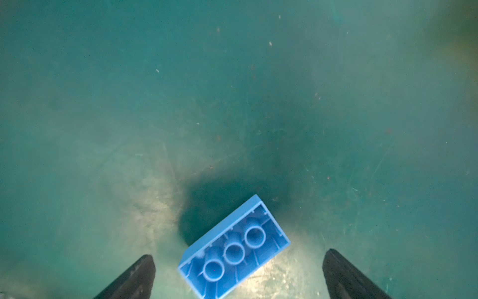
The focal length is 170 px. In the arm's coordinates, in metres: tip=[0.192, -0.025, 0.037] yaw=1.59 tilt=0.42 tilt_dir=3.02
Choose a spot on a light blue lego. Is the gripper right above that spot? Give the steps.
Light blue lego: at (234, 251)
Spot straight below the gripper: (232, 250)
Gap right in the picture: about 0.001 m
Gap up in the picture: about -0.002 m
Picture right, in the arm's axes = (cos(yaw), sin(yaw)) = (cos(1.59), sin(1.59)) = (-0.019, 1.000)
Picture up, in the arm's axes = (-sin(yaw), cos(yaw)) = (-1.000, -0.019)
Move = gap right * picture right + gap up * picture up = 0.001 * (-0.019, 1.000) + (-0.002) * (-1.000, -0.019) = (0.002, 0.001) m
Target = tip + move = (0.192, -0.025) + (0.002, 0.001) = (0.194, -0.024) m
Length of the move = sqrt(0.002^2 + 0.001^2) = 0.002 m
Lined up (within 0.02 m)? 0.002 < 0.02, so yes
